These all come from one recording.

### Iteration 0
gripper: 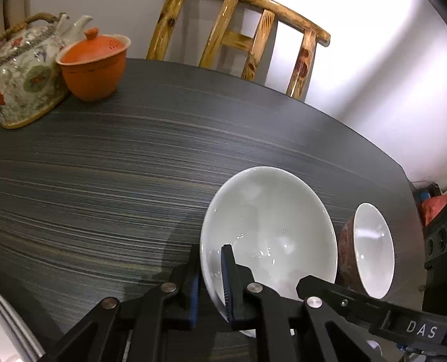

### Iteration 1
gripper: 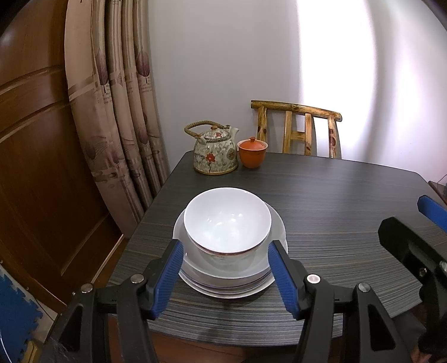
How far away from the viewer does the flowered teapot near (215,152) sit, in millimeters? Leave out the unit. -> 483
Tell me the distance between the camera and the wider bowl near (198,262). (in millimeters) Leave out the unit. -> 213
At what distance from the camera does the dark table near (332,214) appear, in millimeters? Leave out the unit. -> 357
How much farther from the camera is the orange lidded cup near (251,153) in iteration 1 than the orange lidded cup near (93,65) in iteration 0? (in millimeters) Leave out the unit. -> 362
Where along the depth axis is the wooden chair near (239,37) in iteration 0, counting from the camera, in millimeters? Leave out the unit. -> 339
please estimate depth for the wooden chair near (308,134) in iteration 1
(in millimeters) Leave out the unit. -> 697
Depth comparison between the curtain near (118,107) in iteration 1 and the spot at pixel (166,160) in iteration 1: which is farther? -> spot at pixel (166,160) in iteration 1
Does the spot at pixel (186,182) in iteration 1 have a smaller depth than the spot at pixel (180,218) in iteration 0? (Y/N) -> N.
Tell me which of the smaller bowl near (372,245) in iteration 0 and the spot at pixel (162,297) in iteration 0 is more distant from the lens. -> smaller bowl near (372,245) in iteration 0
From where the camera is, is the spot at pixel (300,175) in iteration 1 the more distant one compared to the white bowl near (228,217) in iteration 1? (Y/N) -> Y.
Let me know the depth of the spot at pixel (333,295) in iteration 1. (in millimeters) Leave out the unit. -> 57
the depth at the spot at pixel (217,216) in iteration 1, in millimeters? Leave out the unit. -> 249
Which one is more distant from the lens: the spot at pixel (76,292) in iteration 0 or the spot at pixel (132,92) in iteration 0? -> spot at pixel (132,92) in iteration 0
